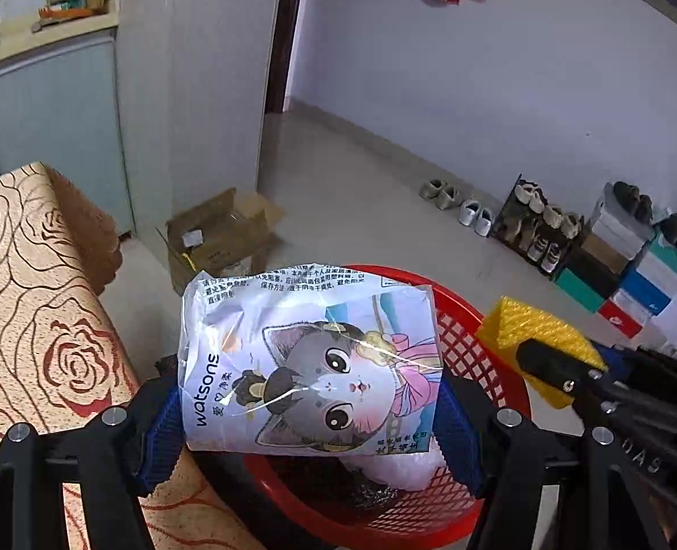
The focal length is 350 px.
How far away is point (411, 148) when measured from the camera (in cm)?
185.8

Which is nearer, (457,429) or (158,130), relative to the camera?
(457,429)

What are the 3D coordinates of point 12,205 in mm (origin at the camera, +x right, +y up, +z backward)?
(-303, 61, -219)

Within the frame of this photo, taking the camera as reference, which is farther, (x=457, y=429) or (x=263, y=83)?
(x=263, y=83)

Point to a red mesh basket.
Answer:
(470, 348)

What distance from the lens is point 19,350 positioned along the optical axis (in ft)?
0.476

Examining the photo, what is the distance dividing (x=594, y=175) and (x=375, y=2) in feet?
4.633

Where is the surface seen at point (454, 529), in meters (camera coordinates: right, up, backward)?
(0.066, -0.137, -0.147)

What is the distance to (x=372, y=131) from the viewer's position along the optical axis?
194.2 cm

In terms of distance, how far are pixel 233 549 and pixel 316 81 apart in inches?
89.20

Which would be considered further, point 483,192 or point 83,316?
point 483,192

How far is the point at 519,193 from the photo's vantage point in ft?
4.639

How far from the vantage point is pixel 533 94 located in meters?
1.295

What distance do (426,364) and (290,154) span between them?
1767 mm

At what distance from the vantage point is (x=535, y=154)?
1.445m

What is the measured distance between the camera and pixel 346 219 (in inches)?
56.45

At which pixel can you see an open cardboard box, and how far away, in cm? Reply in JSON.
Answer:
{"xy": [218, 234], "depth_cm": 89.4}

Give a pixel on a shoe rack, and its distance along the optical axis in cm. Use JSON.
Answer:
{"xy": [539, 222], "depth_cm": 140.8}

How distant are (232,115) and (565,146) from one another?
1.448 meters

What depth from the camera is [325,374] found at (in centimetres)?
8.9
